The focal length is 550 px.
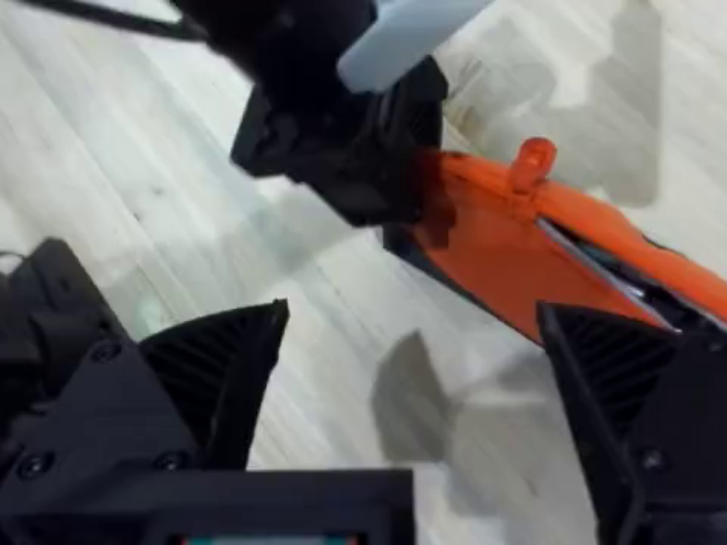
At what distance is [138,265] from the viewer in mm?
453

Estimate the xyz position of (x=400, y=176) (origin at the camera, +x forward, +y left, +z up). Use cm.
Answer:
(24.6, -1.7, 4.3)

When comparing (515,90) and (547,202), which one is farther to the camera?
(515,90)

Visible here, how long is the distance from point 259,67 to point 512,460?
27.6cm

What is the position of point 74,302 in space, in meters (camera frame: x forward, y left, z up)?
(0.453, 0.225, -0.023)

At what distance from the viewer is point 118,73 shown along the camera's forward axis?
484mm

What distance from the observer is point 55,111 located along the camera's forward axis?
1.640 feet

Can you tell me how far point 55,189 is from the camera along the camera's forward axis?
0.488 meters

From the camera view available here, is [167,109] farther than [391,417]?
Yes

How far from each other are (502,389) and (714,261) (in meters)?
0.153

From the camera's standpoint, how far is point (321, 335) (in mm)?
398

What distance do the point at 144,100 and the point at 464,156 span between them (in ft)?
1.038

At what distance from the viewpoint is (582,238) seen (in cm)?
24.9

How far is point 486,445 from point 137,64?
1.356 feet

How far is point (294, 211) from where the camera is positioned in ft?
1.365

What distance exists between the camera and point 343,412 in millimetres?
386

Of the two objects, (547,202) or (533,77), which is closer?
(547,202)
